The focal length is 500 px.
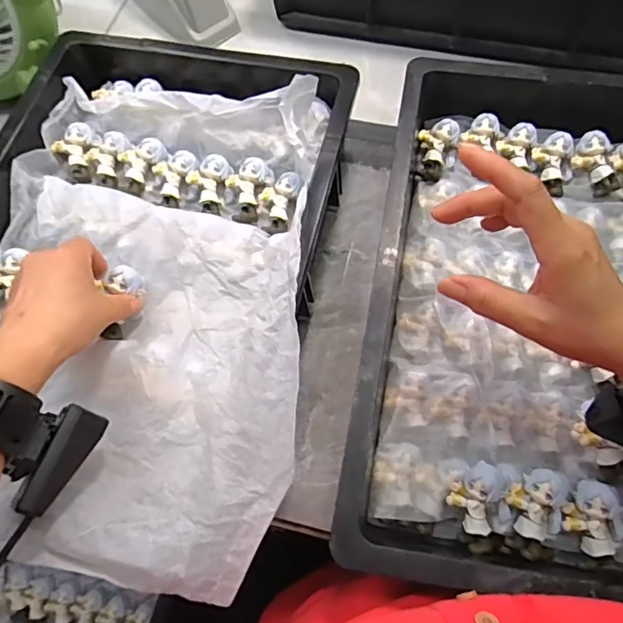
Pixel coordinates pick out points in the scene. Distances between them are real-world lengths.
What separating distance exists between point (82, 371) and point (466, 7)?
520 mm

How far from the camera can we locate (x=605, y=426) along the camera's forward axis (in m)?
0.315

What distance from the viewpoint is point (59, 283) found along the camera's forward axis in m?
0.349

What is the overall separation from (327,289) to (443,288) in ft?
0.672

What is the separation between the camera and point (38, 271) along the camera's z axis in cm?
35.3

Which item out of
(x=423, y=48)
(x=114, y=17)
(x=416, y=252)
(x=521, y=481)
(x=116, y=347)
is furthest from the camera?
(x=114, y=17)

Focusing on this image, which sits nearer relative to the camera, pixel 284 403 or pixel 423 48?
pixel 284 403

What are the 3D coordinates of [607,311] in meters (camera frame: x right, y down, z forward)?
(0.164, 0.000, 0.259)

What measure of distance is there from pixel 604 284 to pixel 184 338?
31.2cm

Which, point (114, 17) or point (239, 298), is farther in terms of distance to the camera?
point (114, 17)

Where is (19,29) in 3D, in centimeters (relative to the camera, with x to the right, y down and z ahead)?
(-27.7, -27.1, 51.8)

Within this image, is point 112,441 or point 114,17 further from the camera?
point 114,17

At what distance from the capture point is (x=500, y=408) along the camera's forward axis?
1.280ft

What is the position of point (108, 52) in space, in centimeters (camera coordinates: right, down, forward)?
(-20.6, -26.7, 54.5)

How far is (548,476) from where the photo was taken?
0.342 metres

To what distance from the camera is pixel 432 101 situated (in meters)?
0.476

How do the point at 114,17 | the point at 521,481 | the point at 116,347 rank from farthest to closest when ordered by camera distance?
the point at 114,17
the point at 116,347
the point at 521,481

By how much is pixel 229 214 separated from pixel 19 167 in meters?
0.184

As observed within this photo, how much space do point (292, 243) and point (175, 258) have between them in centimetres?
13.2

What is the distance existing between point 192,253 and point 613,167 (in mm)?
391

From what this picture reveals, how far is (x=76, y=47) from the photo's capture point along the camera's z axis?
517mm

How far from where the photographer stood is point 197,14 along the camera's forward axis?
23.12 inches

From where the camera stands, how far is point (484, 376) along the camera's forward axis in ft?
1.283
